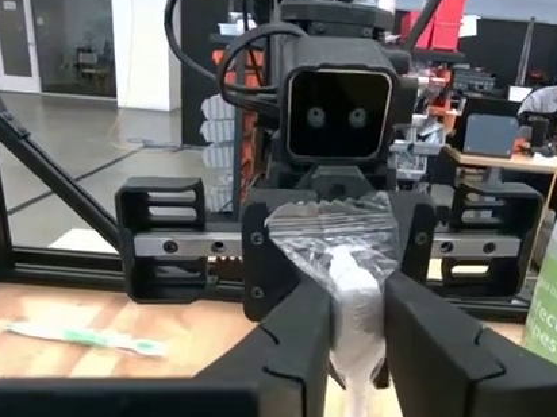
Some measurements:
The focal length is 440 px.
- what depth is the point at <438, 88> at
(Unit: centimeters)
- 196.5 centimeters
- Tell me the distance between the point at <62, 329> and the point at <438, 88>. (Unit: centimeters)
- 188.6 centimeters
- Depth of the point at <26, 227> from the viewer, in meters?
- 2.850 meters
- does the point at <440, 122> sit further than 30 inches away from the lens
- yes
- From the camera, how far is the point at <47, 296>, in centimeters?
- 57.9 centimeters
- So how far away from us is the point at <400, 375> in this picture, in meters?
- 0.086 meters
